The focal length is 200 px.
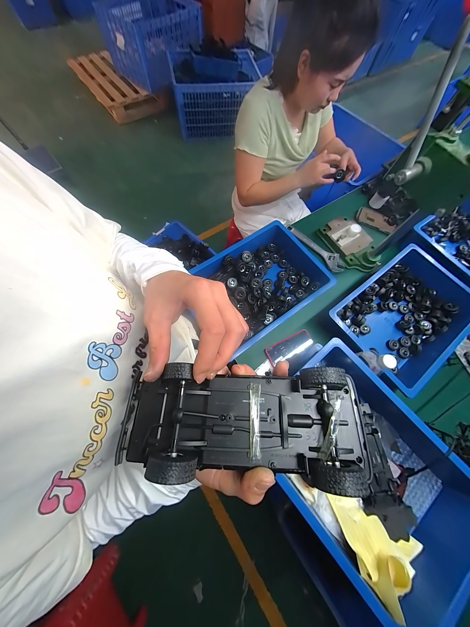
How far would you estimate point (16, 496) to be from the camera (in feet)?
0.470

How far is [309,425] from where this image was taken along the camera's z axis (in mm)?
169

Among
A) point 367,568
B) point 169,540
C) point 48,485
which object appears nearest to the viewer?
point 48,485

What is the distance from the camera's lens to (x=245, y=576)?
1.047 meters

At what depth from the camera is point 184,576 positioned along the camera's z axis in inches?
39.90

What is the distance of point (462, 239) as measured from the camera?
85.4cm

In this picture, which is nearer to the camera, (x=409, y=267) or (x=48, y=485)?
(x=48, y=485)

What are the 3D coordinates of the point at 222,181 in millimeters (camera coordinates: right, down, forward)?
(-112, -1214, 1826)

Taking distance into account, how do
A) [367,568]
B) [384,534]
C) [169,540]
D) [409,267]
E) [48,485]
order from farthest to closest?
1. [169,540]
2. [409,267]
3. [384,534]
4. [367,568]
5. [48,485]

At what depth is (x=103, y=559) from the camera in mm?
971

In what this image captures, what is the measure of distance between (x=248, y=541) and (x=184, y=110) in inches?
138.83

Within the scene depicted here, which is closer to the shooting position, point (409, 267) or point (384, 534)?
point (384, 534)

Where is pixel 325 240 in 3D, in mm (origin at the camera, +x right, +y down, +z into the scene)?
(376, -302, 821)

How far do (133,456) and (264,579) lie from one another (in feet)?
5.181

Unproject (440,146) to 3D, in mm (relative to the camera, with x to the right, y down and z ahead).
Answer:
(489, -397, 472)

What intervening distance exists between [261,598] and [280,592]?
113 mm

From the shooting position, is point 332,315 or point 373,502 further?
point 332,315

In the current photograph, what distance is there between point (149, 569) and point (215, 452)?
4.818 feet

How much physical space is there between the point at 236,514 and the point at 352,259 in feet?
4.829

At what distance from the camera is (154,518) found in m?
1.173

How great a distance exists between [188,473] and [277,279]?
683 mm

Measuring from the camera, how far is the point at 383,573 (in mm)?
361

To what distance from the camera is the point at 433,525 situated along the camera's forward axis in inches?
17.23
